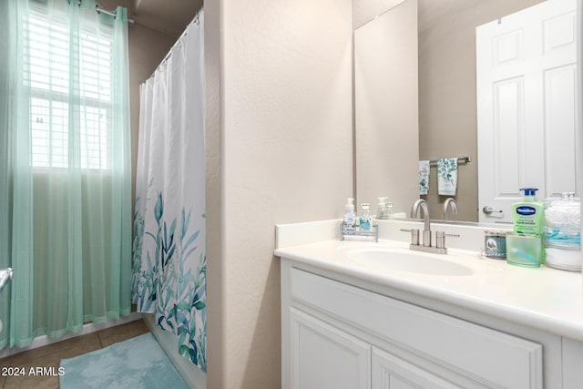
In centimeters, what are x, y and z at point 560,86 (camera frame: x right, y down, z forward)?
(83, -34, 83)

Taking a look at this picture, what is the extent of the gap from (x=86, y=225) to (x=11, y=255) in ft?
1.30

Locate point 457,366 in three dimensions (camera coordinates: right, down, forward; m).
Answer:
(0.36, 0.37, 0.57)

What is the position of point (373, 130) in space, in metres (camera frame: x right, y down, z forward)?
(0.42, -0.32, 1.35)

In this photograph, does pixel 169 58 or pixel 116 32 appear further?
pixel 116 32

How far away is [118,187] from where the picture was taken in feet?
6.53

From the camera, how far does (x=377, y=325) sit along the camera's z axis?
72cm

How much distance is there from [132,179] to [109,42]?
40.0 inches

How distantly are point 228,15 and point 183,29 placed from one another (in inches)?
67.5

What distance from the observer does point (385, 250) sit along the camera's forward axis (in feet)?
3.49

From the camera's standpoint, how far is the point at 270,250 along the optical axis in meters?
1.07

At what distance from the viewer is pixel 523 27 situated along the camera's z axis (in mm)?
900

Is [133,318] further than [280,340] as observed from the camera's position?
Yes

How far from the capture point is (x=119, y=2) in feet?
6.79

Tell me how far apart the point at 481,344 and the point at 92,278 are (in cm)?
227

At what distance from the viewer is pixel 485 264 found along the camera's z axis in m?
0.82

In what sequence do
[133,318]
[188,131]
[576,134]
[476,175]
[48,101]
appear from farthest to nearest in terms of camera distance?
[133,318] > [48,101] > [188,131] > [476,175] > [576,134]

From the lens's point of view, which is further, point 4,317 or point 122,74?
point 122,74

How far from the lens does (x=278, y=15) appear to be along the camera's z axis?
110cm

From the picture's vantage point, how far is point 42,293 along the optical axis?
68.4 inches

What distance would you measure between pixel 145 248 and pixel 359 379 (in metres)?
1.66

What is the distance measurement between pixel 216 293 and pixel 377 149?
3.27 ft

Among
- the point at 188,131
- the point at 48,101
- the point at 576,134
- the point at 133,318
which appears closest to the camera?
the point at 576,134
